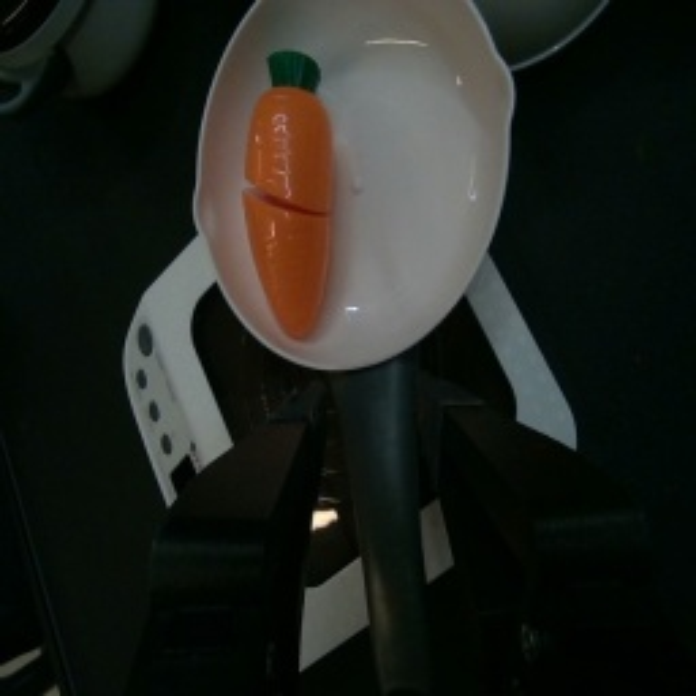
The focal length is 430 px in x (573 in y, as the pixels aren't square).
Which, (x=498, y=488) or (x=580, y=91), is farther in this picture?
(x=580, y=91)

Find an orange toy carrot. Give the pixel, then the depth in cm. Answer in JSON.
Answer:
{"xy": [292, 205], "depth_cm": 14.5}

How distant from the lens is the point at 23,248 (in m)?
0.289

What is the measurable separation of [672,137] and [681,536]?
0.115 m

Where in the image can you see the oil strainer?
[371, 205]

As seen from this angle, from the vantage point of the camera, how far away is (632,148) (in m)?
0.170

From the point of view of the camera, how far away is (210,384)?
0.216 metres

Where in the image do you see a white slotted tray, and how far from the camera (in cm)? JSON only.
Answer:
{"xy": [164, 381], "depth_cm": 22.4}

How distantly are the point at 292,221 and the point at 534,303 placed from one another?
0.103 m

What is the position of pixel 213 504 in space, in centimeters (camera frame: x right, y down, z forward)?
(-2.5, 2.2, 7.9)

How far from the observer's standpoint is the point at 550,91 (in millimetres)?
182

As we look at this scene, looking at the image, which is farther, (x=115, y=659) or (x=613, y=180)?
(x=115, y=659)

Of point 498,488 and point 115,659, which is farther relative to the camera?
point 115,659

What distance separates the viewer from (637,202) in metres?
0.168

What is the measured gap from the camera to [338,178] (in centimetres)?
15.8

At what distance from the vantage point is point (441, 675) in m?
0.173

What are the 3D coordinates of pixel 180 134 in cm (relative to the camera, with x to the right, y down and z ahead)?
(-9.8, -9.5, 24.9)

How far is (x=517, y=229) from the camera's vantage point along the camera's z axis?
182 millimetres

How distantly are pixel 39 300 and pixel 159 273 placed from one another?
0.331 feet
